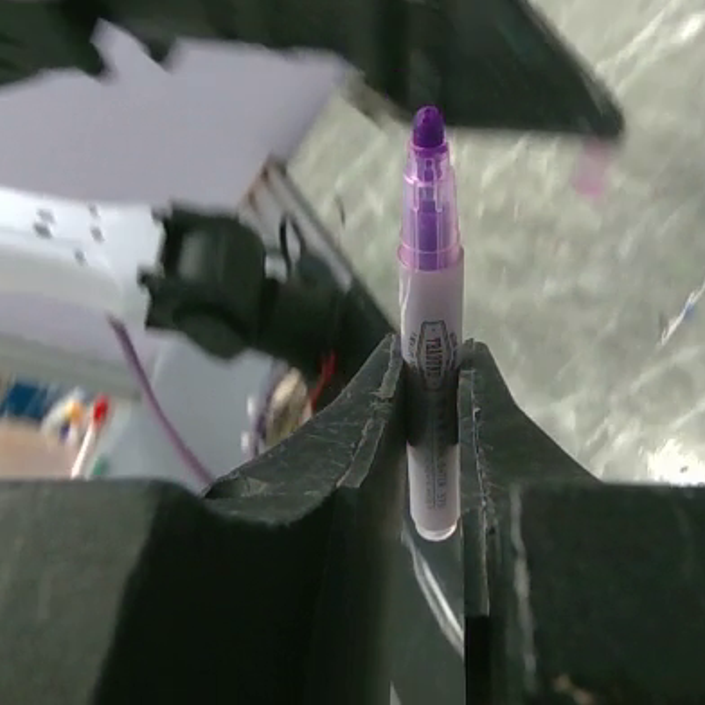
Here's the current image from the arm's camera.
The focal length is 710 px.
Estimate the pen @ x=432, y=241's real width, not how big it looks in the image. Use centimetres.
1.0
How far does the pen @ x=432, y=241 lie from the point of view of this shot in centimetres?
10.8
